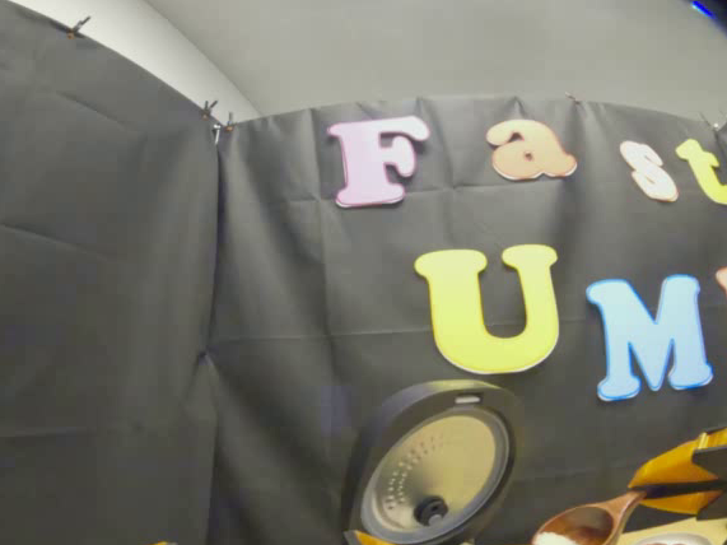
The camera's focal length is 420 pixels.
- Is the point at (478, 147) or is the point at (181, 330) the farther one from the camera?
- It's the point at (478, 147).
- What's the camera depth reading for the point at (155, 306)? (in inches)
- 33.0 in from the camera.
- How much distance separates the camera from the point at (10, 525)? (in inches)
- 12.9 in, roughly.
- What depth would a depth sensor at the camera report for the point at (197, 162)? (in inches)
- Somewhere near 45.8 in.
- depth of the point at (273, 424)
(in inches)
- The depth is 34.9 in.
- Depth reading at the point at (427, 315)? (in inches)
- I'd say 37.9 in.
- Straight-line distance, the point at (197, 162) to the point at (181, 330)? (in inches)
- It comes to 24.7 in.
